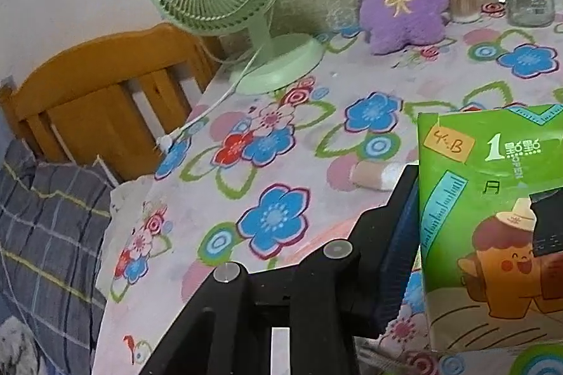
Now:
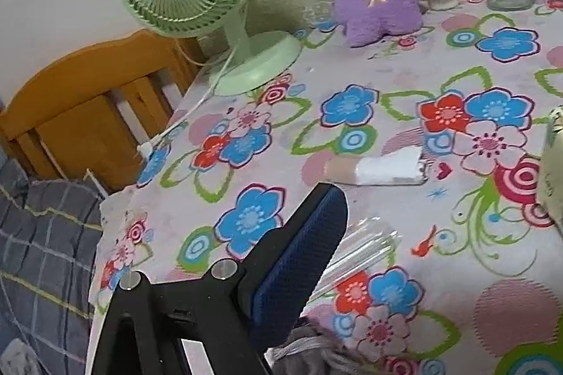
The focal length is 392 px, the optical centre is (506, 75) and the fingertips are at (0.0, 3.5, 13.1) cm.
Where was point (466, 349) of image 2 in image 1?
[484, 347]
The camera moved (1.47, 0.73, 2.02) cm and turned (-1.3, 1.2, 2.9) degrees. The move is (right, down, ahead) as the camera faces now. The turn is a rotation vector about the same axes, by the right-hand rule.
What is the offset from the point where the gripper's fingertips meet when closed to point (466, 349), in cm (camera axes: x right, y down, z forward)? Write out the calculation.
In image 1: (484, 347)
Lens distortion: too large to triangulate
Depth by eye ≈ 20.2 cm
Right of the camera ≈ -2.6 cm
Down from the camera ≈ 17.2 cm
From the fingertips = (right, down, depth) − fingertips = (-2.6, 17.2, 20.2) − (0.0, 3.5, 13.1) = (-2.6, 13.7, 7.1) cm
Is that point where the fingertips would close? no
